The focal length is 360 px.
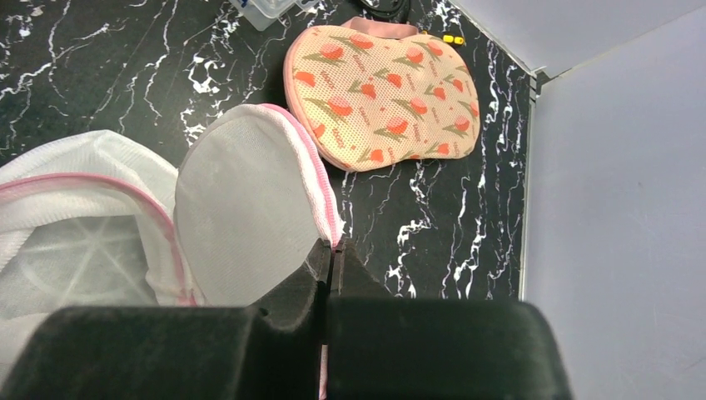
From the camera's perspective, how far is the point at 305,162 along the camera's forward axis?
148 millimetres

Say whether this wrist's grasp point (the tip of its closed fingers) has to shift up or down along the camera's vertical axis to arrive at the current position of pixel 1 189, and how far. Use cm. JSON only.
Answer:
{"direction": "up", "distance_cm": 2.6}

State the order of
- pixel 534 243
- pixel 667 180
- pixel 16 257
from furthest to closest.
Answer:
pixel 534 243 → pixel 667 180 → pixel 16 257

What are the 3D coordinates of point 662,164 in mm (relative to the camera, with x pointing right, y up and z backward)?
(454, 58, -524)

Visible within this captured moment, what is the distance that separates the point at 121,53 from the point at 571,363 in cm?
67.2

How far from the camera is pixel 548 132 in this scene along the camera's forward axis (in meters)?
0.721

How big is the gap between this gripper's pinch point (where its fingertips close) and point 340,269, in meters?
0.045

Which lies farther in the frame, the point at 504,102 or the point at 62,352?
the point at 504,102

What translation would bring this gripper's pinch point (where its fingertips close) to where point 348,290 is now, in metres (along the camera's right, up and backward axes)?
(0.007, -0.004, 0.061)

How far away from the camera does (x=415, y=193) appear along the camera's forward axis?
1.598 ft

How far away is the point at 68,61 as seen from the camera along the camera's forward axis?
300 millimetres

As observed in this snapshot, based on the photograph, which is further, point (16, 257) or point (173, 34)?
point (173, 34)

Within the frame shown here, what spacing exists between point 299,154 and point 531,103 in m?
0.700

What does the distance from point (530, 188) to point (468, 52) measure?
0.875 feet

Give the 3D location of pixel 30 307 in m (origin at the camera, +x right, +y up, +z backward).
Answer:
(-0.232, -0.074, -0.257)

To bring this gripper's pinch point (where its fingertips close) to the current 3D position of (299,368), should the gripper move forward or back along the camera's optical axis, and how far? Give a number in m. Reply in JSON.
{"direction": "back", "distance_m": 0.094}

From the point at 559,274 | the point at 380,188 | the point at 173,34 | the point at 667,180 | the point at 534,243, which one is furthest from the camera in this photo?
the point at 534,243

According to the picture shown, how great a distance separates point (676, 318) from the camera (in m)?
0.442

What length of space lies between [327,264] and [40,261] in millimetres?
274

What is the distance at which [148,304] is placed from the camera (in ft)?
0.966

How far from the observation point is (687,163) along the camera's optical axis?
1.634 feet

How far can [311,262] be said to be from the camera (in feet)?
0.368

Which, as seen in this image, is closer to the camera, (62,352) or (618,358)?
(62,352)

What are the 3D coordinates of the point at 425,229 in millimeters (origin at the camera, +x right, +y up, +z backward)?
(95, -35, -484)

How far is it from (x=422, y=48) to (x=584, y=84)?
1.384 feet

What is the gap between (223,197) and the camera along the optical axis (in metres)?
0.195

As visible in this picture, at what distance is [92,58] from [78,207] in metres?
0.150
